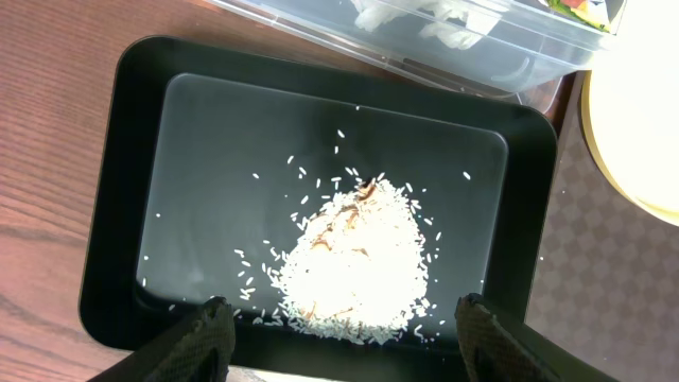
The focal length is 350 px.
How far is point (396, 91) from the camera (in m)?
0.22
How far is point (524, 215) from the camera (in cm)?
23.3
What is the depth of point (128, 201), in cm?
22.3
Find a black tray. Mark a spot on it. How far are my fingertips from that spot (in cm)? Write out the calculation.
Where the fingertips would meet: pixel (338, 313), depth ~ 9.5 cm
Black tray: pixel (220, 110), depth ~ 23.9 cm
Forward = object depth - fingertip depth = 23.9 - 9.5 = 14.4 cm
Right of the fingertips ~ -8.4 cm
Down from the fingertips ~ -9.0 cm
Straight-line distance = sqrt(forward**2 + right**2 + down**2) = sqrt(14.4**2 + (-8.4)**2 + (-9.0)**2) = 18.9 cm
